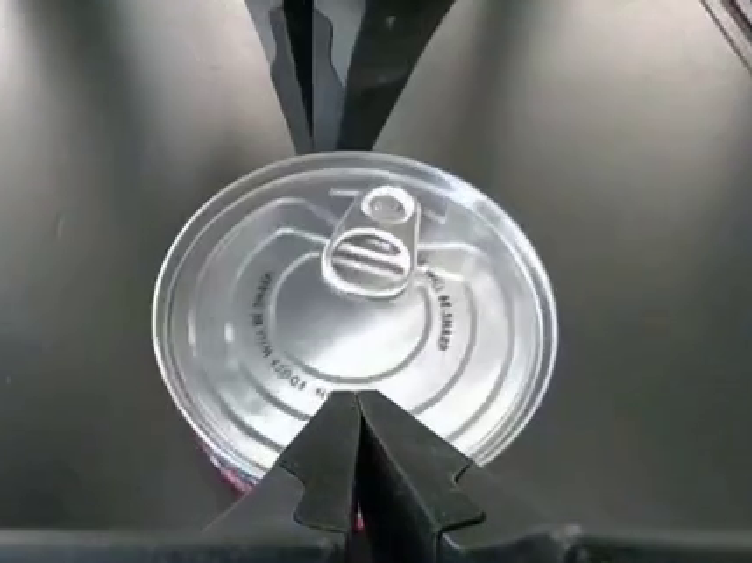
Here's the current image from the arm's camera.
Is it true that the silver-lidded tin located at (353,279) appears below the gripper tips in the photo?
No.
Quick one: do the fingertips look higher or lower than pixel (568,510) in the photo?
In the photo, the fingertips appear higher than pixel (568,510).
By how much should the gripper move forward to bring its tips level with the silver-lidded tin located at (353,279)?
Around 2.4 centimeters forward.
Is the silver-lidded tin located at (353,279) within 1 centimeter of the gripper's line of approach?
no
